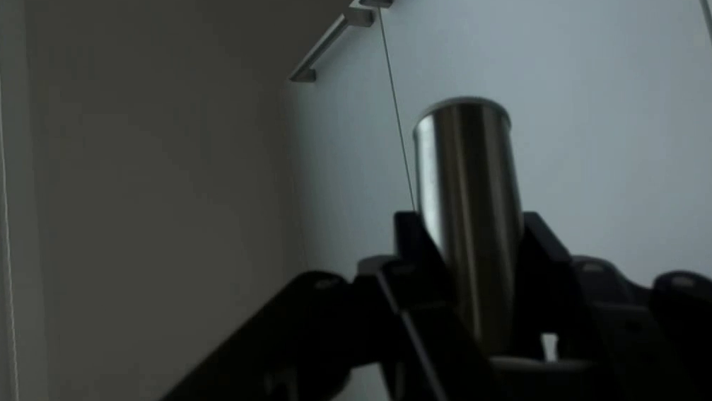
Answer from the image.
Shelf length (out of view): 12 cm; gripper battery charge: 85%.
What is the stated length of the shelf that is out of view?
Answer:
The stated length of the shelf is 12 cm.
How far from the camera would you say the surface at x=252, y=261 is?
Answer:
77.7 cm
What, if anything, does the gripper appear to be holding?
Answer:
The gripper appears to be holding a shiny, silver-coloured metallic cylinder.
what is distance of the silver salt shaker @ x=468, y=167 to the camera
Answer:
14.7 cm
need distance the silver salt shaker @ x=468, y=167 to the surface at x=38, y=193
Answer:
68.1 cm
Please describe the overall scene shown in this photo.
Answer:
A dark mechanical gripper is seen in the foreground with a shiny, silver-coloured cylindrical object between its fingers. Behind it are pale, flat panels resembling cabinet doors, with metallic bar handles near the top. A plain, darker surface fills the left side of the view.
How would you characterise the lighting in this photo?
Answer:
The lighting is dim, leaving the gripper almost entirely in shadow.
